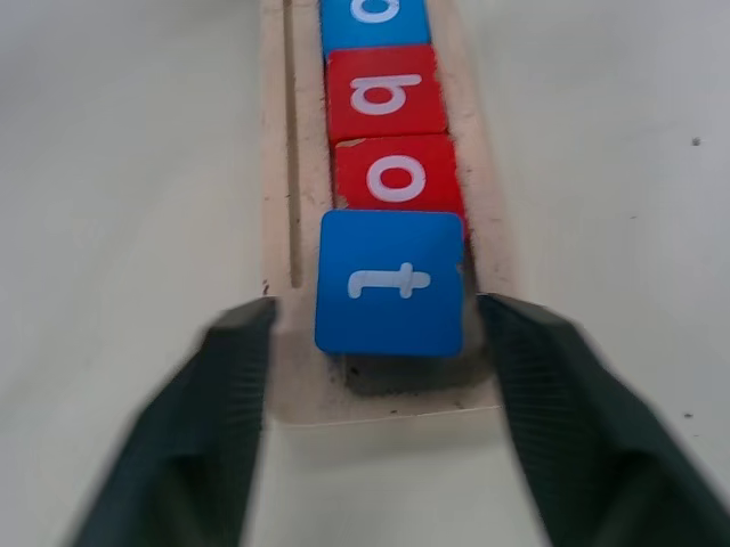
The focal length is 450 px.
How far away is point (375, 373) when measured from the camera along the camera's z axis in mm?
102

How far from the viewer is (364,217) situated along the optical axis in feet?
0.341

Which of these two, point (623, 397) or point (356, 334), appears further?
point (356, 334)

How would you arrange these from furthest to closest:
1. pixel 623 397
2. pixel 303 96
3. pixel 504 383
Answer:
pixel 303 96
pixel 504 383
pixel 623 397

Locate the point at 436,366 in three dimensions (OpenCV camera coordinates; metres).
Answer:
(0.017, 0.021, 0.100)

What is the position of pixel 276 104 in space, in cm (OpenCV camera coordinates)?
(-2.3, -4.8, 12.7)

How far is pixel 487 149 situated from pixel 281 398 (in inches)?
3.22

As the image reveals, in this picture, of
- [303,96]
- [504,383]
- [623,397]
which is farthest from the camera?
[303,96]

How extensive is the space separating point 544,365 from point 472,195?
0.175 feet

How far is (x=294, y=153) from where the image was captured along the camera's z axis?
0.121m

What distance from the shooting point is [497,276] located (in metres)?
0.106

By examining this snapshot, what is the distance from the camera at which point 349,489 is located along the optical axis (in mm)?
99

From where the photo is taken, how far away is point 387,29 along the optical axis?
0.126 meters

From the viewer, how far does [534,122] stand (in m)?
0.137

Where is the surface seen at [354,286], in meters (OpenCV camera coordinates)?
(-0.001, 0.003, 0.098)

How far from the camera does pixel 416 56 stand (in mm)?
122

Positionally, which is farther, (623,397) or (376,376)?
(376,376)

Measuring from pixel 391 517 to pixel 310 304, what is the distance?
0.164ft

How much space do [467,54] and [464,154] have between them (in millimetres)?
50

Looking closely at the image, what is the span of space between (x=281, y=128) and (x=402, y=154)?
0.118 ft

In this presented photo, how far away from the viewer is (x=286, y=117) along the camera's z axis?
0.411 ft

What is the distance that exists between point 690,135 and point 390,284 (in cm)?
10.8
